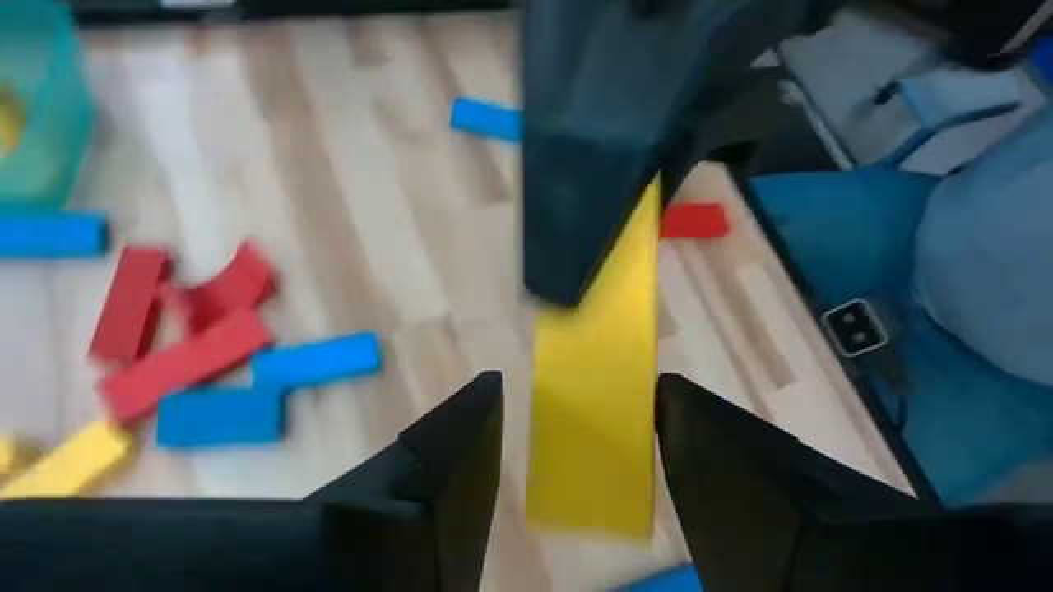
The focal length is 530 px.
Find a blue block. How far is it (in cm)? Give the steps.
Pixel: (308, 364)
Endpoints: (313, 343), (320, 383)
Size in pixels = √((320 − 313)² + (383 − 343)²) = 41 px
Real size ≈ 2.6 cm
Depth = focal length × real size ÷ size in pixels = 530 × 2.6 ÷ 41 = 33.6 cm
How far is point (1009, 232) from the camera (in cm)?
67.4
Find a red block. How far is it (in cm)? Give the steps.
Pixel: (125, 328)
Endpoints: (114, 363), (153, 249)
Size in pixels = √((153 − 114)² + (363 − 249)²) = 120 px
Real size ≈ 7.2 cm
Depth = focal length × real size ÷ size in pixels = 530 × 7.2 ÷ 120 = 31.8 cm
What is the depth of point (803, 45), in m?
2.176
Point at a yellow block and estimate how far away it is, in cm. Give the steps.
Pixel: (589, 477)
Endpoints: (535, 356), (655, 359)
Size in pixels = √((655 − 535)² + (359 − 356)²) = 120 px
Real size ≈ 2.5 cm
Depth = focal length × real size ÷ size in pixels = 530 × 2.5 ÷ 120 = 11.0 cm
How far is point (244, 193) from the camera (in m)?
0.378
